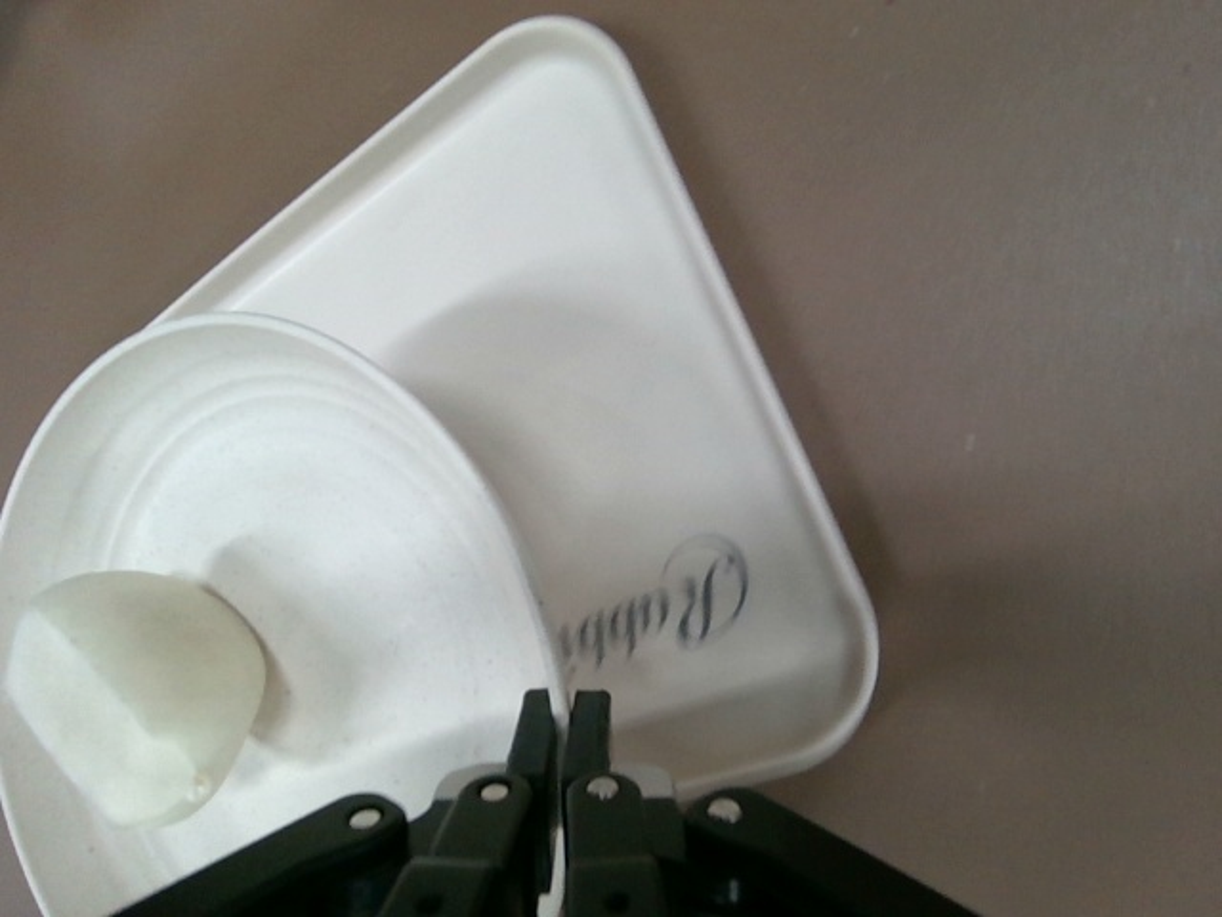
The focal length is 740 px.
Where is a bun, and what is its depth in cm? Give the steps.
Location: (136, 698)
Edges: (53, 587), (227, 774)
Span in the image = √((227 - 53)² + (774 - 587)²) = 255 px
Physical span ≈ 6.6 cm
Distance = focal length · physical span / span in the image = 740 · 6.6 / 255 = 19.2 cm
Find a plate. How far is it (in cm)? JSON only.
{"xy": [289, 535], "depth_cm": 20.3}
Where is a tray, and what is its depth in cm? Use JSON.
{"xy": [631, 383], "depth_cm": 21.0}
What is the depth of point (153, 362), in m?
0.185
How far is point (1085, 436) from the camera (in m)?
0.167
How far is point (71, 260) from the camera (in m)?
0.325
